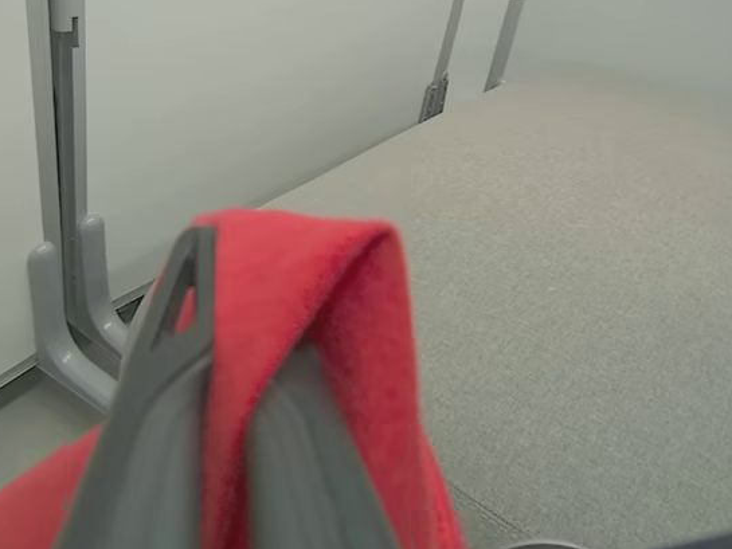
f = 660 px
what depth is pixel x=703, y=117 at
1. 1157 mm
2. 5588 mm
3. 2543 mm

1

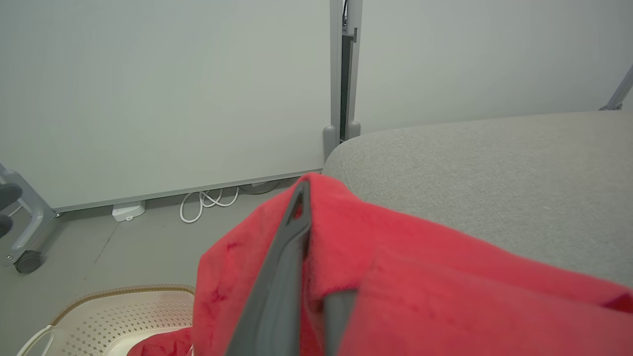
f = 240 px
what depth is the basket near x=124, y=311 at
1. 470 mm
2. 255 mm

1

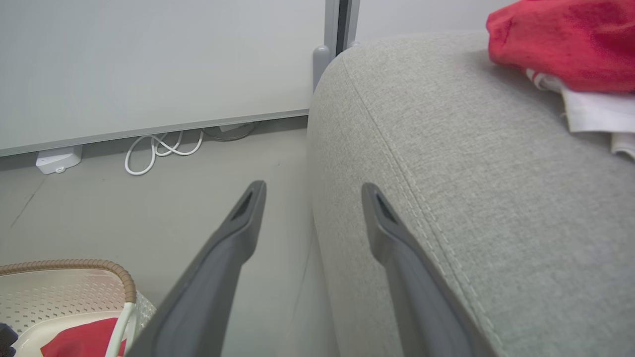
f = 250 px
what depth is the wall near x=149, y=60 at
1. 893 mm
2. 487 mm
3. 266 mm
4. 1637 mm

2

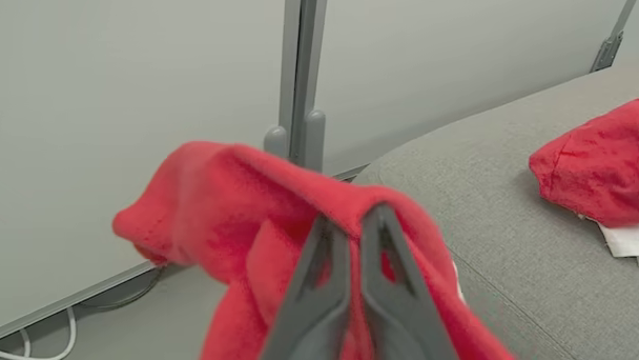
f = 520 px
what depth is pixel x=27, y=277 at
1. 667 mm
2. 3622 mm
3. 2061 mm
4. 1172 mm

1

